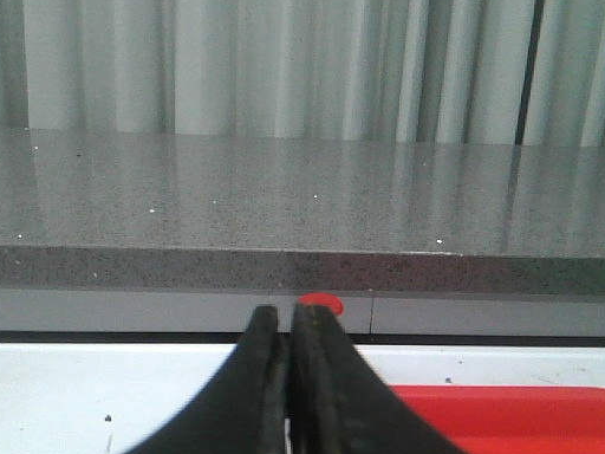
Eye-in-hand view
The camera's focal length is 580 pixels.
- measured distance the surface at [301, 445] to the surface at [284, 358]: 1.9 centimeters
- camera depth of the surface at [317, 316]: 11.5 centimeters
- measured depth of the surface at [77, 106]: 113.0 centimeters
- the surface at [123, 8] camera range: 106.5 centimeters
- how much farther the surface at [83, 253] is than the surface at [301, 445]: 42.4 centimeters
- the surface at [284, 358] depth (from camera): 11.0 centimeters
